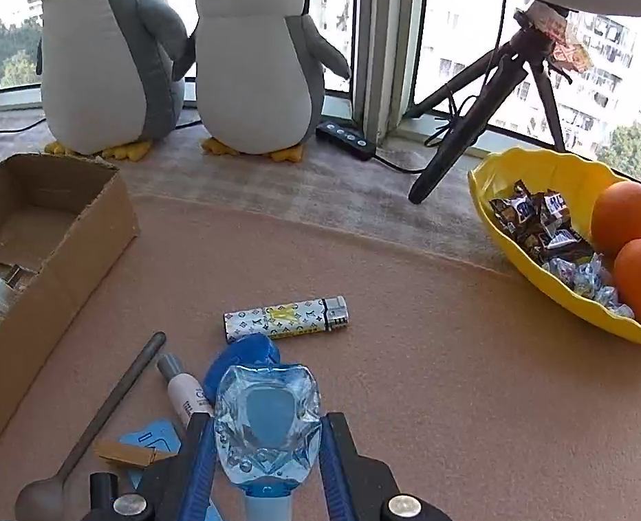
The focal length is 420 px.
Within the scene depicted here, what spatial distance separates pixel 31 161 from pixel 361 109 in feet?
1.110

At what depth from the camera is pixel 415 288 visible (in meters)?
0.310

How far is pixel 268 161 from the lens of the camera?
0.415 m

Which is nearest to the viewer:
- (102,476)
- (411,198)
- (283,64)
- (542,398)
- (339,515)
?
(339,515)

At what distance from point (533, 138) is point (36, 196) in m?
0.541

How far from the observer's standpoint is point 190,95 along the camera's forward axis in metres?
0.492

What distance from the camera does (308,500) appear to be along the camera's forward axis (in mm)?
202

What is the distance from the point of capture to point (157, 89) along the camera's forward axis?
15.43 inches

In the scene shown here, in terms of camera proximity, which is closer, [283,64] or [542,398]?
[542,398]

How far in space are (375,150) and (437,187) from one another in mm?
76

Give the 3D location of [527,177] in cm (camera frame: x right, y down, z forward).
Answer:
(20.1, -8.4, 37.1)

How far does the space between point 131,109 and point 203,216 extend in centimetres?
15.8

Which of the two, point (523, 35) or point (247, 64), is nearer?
point (523, 35)

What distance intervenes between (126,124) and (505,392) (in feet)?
1.390

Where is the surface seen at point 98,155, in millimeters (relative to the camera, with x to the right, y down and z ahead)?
(-248, -127, 429)

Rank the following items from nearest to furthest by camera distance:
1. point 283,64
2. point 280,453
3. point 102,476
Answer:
point 280,453 < point 102,476 < point 283,64

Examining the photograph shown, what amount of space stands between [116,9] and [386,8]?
0.824ft

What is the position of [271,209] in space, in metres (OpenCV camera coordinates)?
(-0.041, -0.044, 0.362)

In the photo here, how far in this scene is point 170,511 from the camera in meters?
0.067

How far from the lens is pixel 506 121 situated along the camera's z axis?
454mm

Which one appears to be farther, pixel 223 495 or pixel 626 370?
pixel 626 370

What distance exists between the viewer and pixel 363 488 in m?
0.080

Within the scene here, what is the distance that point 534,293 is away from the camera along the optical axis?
31.5 centimetres
